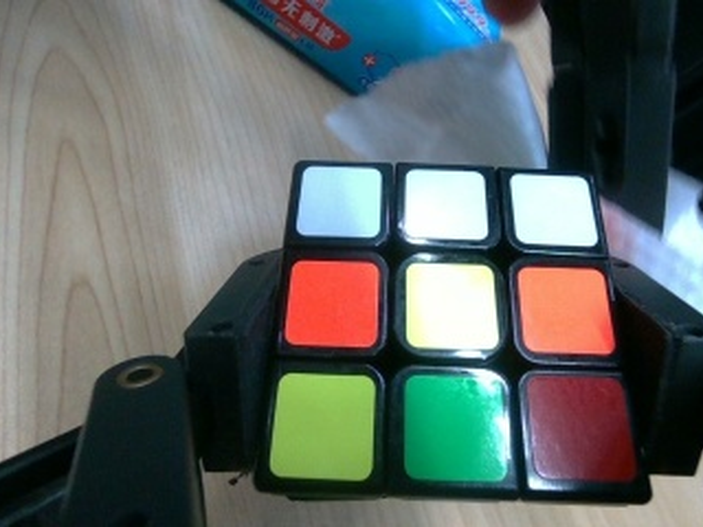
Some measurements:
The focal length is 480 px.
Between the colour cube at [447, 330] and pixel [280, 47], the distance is 0.218 m.
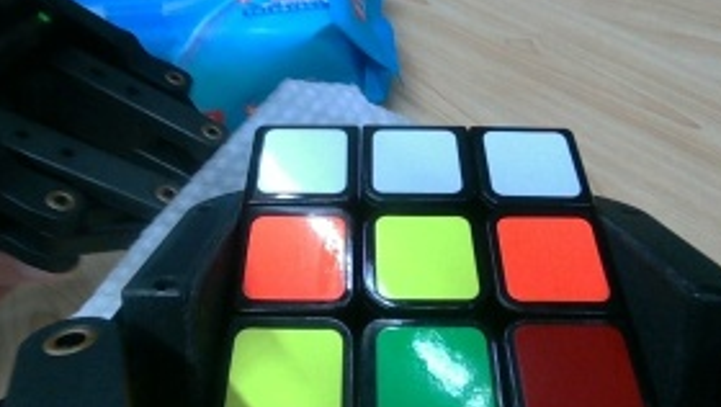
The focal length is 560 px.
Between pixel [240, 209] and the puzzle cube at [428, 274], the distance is 0.028 m.
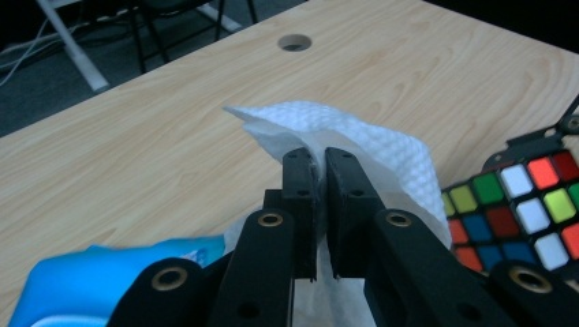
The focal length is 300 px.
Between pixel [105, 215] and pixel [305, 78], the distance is 0.266 m.
